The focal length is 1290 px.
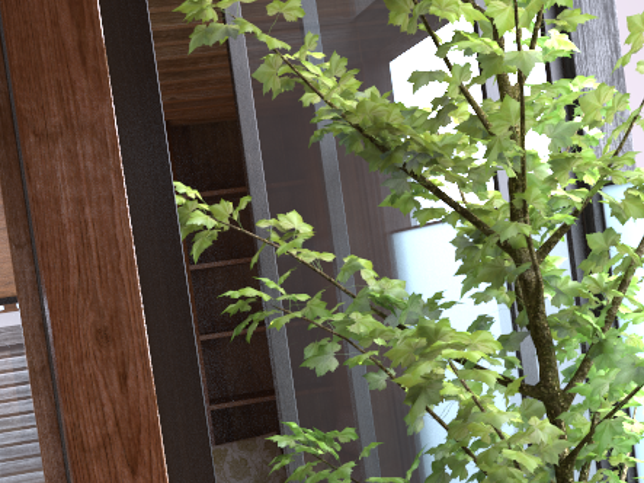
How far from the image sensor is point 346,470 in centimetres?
275

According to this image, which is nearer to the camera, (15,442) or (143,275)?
(143,275)

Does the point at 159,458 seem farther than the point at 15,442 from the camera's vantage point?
No

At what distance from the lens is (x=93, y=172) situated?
1382mm

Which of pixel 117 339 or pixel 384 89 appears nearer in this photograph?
pixel 117 339

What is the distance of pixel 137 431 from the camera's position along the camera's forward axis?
1.38 m

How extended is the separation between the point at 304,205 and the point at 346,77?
3.29 ft

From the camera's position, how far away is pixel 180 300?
4.76ft

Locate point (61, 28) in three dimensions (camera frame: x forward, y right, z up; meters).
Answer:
(1.38, -0.28, 0.23)

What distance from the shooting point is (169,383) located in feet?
4.73

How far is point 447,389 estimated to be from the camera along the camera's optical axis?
2.11m

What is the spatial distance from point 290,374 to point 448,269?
55 centimetres

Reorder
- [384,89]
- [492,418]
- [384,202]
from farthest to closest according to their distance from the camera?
1. [384,89]
2. [384,202]
3. [492,418]

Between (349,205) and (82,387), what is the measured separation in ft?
7.61

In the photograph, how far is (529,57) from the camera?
2252 millimetres

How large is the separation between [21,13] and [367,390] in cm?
239

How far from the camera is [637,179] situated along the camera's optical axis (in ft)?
8.73

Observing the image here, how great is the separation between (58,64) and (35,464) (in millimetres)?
8561

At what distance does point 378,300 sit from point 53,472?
113cm

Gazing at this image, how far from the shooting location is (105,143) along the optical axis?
1.39m

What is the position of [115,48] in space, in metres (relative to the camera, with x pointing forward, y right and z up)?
(1.45, -0.23, 0.21)

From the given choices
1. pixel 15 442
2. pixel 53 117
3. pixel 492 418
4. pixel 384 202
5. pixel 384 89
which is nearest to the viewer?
pixel 53 117

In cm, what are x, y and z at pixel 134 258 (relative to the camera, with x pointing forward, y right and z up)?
(139, -20, -2)
